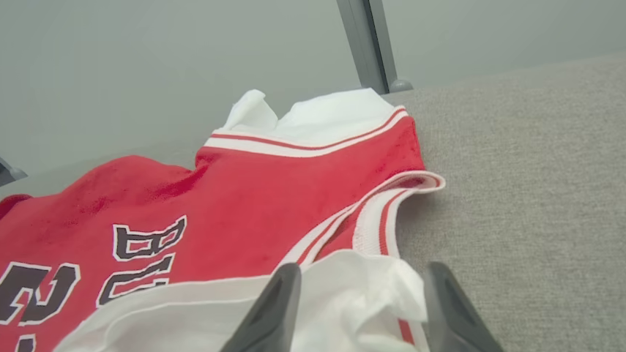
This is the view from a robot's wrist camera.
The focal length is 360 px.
Estimate the distance that separates the grey post located at column 362, row 21 and the pale wall located at column 105, row 34. Report lengths in millimetres.
=> 466 mm
What's the camera's distance to the pale wall located at column 105, row 34? Report lengths in millimetres.
=> 735 mm
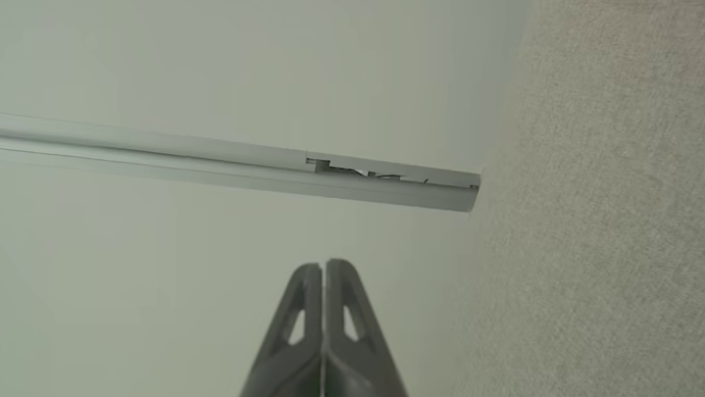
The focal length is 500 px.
Estimate the distance that separates the spot at pixel column 401, row 345 and the spot at pixel column 439, row 150. Report lengths in millimetres.
=> 347 mm
What's the camera's distance to the spot at pixel column 401, row 345? Report lengths in millimetres.
=> 869 mm
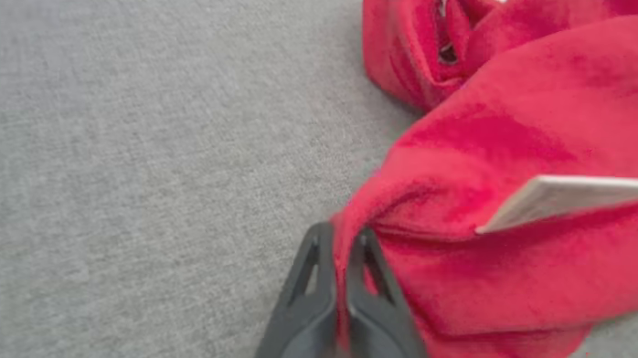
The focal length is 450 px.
Estimate the distance that separates the crumpled red jersey located at column 617, row 84 and the spot at pixel column 504, row 81. Report lengths in millimetres.
=> 33 mm
What's the camera's distance to the crumpled red jersey located at column 617, row 84? Report lengths in millimetres.
=> 122 mm
